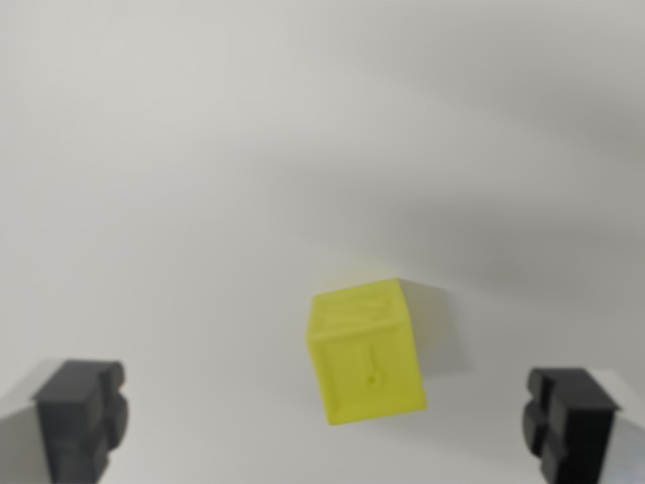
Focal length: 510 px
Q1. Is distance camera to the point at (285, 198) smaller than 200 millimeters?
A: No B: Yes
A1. A

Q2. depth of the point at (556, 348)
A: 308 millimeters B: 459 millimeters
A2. A

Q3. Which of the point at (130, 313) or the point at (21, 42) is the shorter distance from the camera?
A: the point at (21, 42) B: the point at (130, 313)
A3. A

